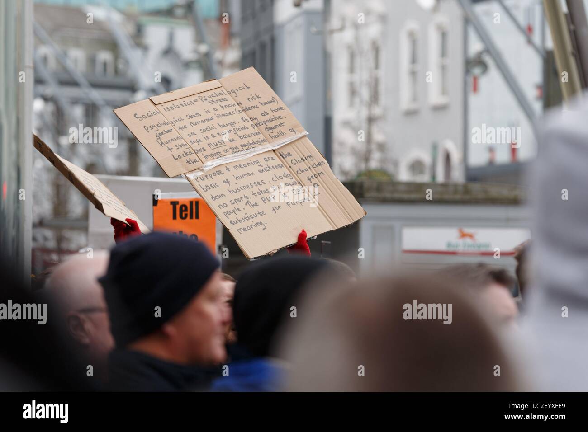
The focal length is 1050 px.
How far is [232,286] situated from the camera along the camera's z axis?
133 inches

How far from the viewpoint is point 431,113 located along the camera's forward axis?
2811 centimetres

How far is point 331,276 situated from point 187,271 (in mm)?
288

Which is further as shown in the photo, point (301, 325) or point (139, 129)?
point (139, 129)

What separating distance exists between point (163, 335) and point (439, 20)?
26492mm

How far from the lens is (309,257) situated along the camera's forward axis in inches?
87.4

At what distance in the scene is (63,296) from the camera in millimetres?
2557

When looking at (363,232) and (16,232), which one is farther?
(363,232)

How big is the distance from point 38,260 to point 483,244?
28.6 feet

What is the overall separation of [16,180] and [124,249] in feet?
2.98

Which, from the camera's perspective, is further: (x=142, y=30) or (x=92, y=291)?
(x=142, y=30)

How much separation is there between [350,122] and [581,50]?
23.4m

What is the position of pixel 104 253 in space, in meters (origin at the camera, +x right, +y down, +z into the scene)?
(-0.50, 0.10, 2.74)

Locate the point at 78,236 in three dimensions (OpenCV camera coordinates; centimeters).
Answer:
(-577, 55, 2803)

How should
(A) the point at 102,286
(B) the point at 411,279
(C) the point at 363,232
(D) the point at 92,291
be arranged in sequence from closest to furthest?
(B) the point at 411,279 → (A) the point at 102,286 → (D) the point at 92,291 → (C) the point at 363,232

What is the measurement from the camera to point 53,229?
2278 centimetres

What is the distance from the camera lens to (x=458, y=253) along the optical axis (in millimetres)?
13156

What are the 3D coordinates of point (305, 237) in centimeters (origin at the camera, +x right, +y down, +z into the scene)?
(4, 7, 355)

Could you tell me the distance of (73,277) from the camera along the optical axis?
2.61 meters

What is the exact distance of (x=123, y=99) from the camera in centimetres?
4519

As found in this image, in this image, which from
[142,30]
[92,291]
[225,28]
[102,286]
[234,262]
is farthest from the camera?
[142,30]

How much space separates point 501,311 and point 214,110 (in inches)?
83.8

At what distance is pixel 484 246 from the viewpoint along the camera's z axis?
44.9 ft
